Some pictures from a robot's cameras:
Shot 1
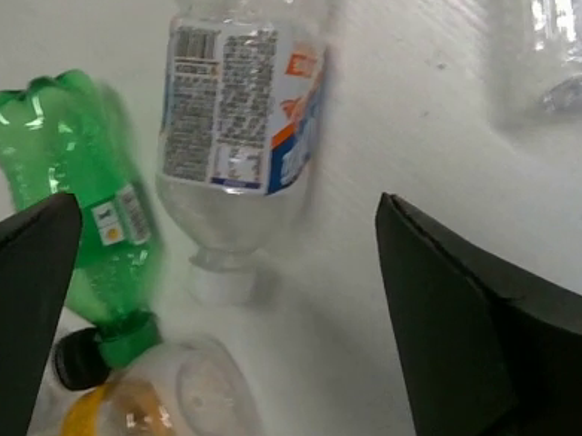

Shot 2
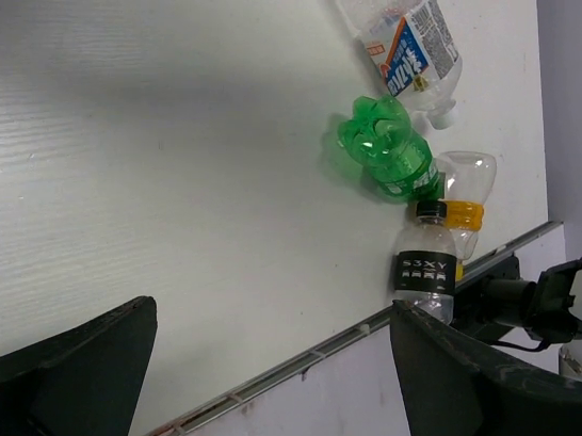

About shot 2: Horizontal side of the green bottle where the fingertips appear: left
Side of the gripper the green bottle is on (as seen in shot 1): left
